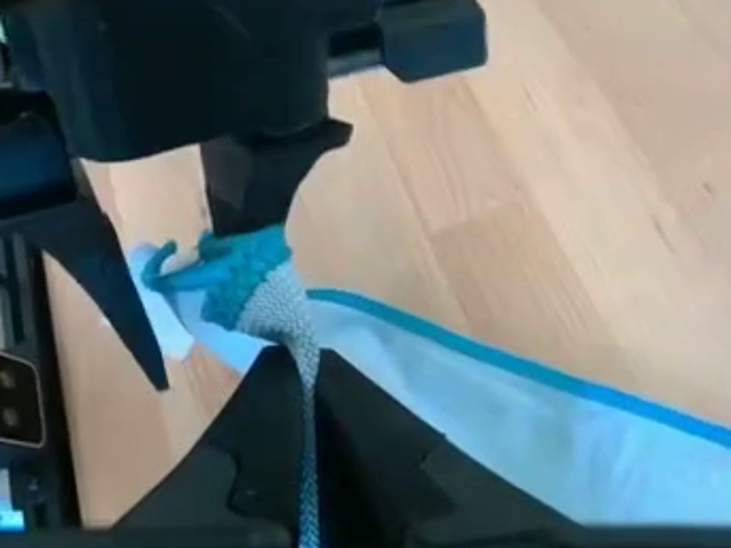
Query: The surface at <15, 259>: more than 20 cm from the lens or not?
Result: yes
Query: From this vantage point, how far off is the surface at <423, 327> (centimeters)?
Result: approx. 30.1 cm
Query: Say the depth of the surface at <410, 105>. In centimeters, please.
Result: approx. 34.3 cm
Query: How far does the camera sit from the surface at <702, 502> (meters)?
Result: approx. 0.262 m
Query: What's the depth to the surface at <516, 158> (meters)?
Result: approx. 0.322 m
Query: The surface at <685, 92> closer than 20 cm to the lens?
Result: no
